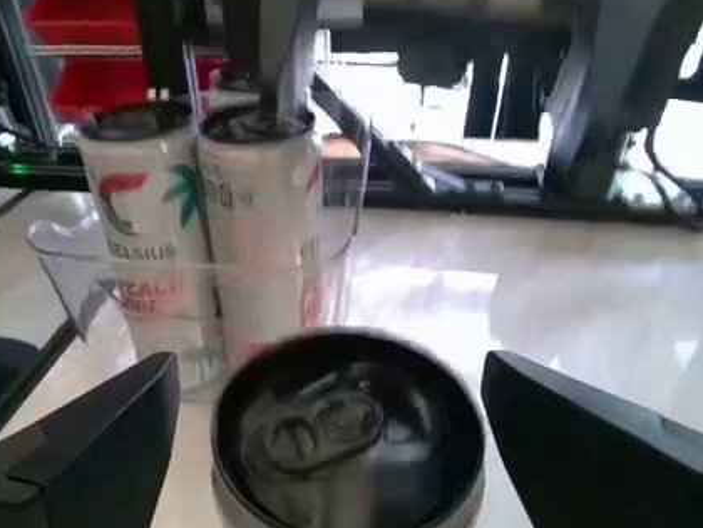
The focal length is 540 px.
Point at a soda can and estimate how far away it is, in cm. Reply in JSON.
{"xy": [260, 155], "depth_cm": 22.2}
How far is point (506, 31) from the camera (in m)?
0.184
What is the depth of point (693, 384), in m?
0.316
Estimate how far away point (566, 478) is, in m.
0.079
